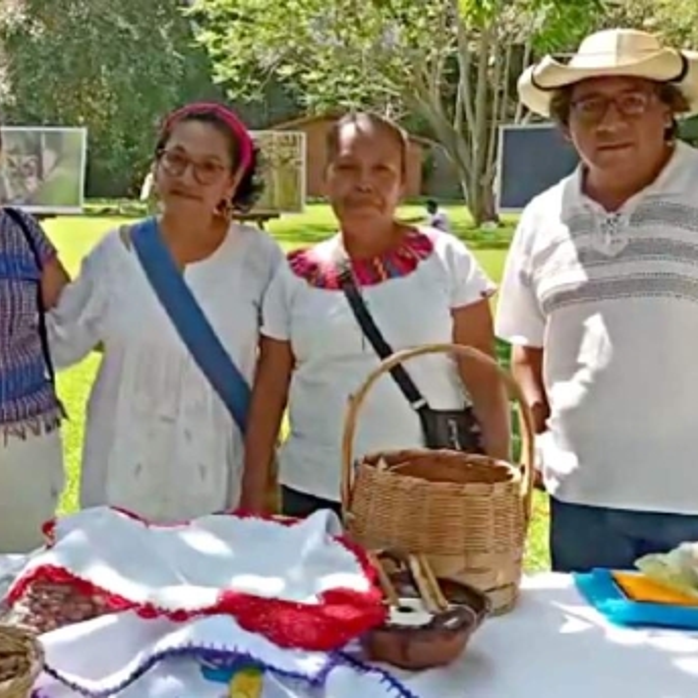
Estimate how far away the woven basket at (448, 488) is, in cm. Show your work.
Edge pixels: (491, 358), (492, 614)
Physical size ≈ 36.7 cm
Size in the image = sqrt((492 - 491)^2 + (614 - 358)^2) = 256 px
Focal length ≈ 1300 px
Distance from the camera = focal length * physical size / size in the image = 1300 * 36.7 / 256 = 186.4 cm
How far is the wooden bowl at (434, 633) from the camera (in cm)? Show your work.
Edge pixels: (387, 664), (480, 592)
Physical size ≈ 15.2 cm
Size in the image = sqrt((480 - 387)^2 + (664 - 592)^2) = 118 px
Distance from the camera = focal length * physical size / size in the image = 1300 * 15.2 / 118 = 167.5 cm
